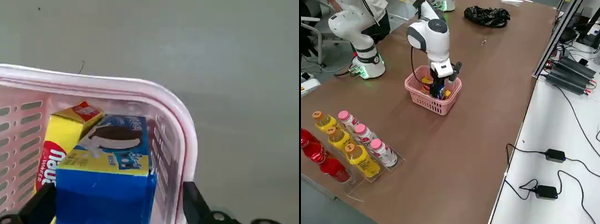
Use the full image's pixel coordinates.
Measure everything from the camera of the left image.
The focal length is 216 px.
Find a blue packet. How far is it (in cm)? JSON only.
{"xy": [104, 195], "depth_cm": 13.7}
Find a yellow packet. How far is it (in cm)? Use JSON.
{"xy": [60, 146], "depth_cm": 22.2}
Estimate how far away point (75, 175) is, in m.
0.136
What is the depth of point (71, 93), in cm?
15.3
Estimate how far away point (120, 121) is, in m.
0.270
